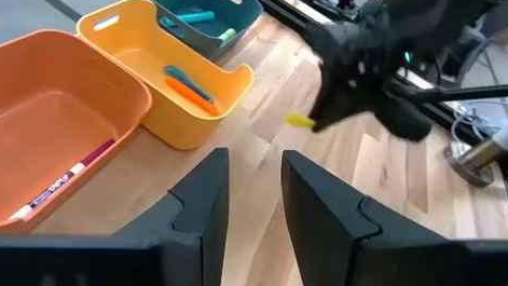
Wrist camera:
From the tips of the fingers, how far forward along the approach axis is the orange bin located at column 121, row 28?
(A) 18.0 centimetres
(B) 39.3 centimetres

B

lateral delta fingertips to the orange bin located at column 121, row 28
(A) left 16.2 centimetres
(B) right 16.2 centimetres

A

